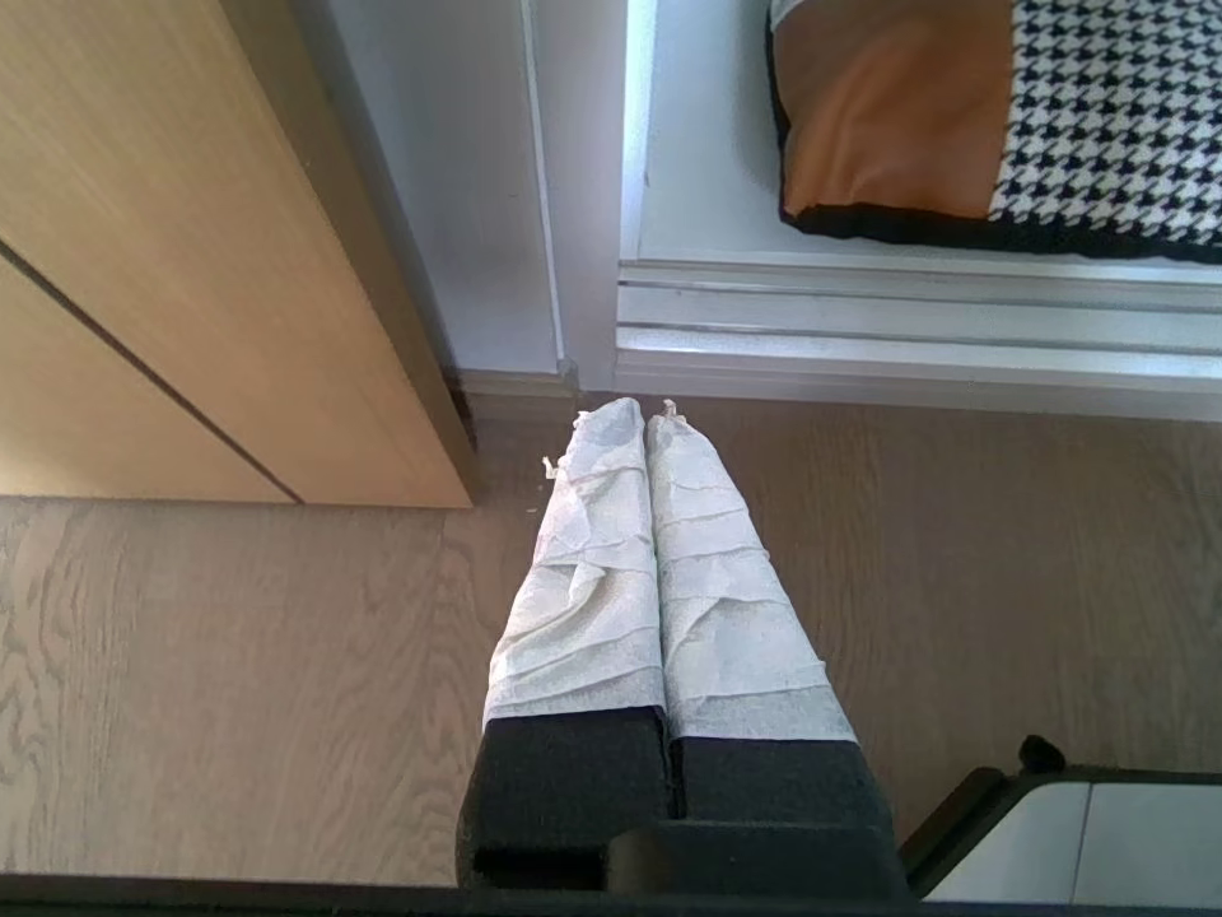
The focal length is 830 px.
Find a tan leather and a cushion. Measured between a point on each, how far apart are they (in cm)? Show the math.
Tan leather: at (892, 65), depth ~ 65.3 cm
Cushion: at (1022, 125), depth ~ 65.0 cm
Difference in the image plane ~ 11.2 cm
Depth difference = 65.3 - 65.0 = 0.3 cm
Distance = sqrt(difference in the image plane**2 + depth difference**2) = sqrt(11.2**2 + 0.3**2) = 11.2 cm
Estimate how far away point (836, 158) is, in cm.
66.7
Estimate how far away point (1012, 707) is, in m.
0.70
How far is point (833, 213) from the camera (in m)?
0.69
